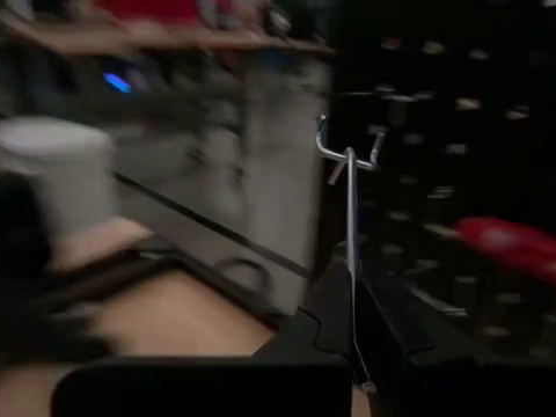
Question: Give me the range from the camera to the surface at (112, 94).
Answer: 2322 mm

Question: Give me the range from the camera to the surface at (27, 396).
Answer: 362 mm

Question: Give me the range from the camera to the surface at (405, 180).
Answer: 292 mm

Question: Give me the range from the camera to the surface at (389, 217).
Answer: 311 mm

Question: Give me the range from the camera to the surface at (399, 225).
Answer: 307 mm

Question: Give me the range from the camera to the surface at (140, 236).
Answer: 587 mm

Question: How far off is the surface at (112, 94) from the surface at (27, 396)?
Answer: 2265 mm

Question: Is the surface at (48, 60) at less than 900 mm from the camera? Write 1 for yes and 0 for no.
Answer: 0

